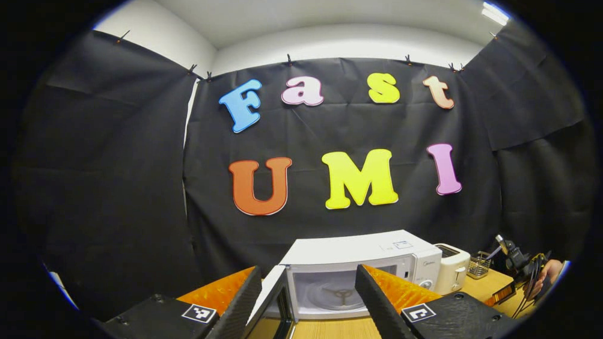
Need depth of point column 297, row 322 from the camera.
approximately 36.5 cm
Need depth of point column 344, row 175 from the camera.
approximately 83.8 cm
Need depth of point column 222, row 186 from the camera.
approximately 85.7 cm
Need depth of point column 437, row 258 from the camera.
approximately 31.4 cm
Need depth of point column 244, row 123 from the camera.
approximately 94.6 cm
